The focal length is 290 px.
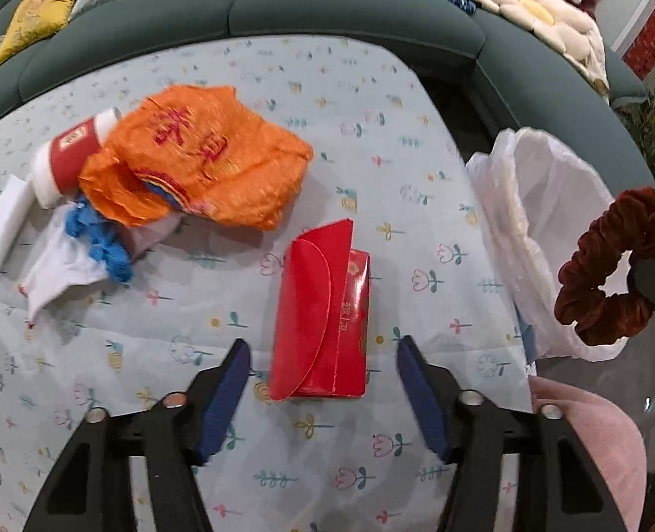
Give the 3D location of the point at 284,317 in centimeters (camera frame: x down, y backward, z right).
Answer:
(2.7, -15.0, -2.3)

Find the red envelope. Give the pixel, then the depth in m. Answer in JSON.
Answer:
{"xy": [322, 313], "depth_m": 0.138}

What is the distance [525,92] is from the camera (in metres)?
0.48

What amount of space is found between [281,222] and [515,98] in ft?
2.26

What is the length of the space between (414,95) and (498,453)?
0.31m

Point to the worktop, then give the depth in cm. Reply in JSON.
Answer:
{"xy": [417, 156], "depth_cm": 22.3}

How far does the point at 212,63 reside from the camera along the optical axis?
0.807 feet

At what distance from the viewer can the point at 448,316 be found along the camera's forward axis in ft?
0.58

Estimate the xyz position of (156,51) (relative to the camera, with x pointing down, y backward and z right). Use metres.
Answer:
(-0.518, -0.472, -0.410)

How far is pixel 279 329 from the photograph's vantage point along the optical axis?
0.15 m

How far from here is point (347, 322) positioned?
0.15 meters

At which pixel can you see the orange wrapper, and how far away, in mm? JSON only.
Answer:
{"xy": [198, 160], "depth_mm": 154}

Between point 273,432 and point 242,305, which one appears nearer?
point 273,432

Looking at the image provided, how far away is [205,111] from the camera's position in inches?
6.32

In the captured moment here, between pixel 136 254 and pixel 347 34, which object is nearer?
pixel 136 254

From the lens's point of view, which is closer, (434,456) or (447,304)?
(434,456)

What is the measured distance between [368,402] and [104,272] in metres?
0.19

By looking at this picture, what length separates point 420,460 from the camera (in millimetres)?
143

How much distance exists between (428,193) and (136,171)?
20.4cm

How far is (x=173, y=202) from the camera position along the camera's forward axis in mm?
151
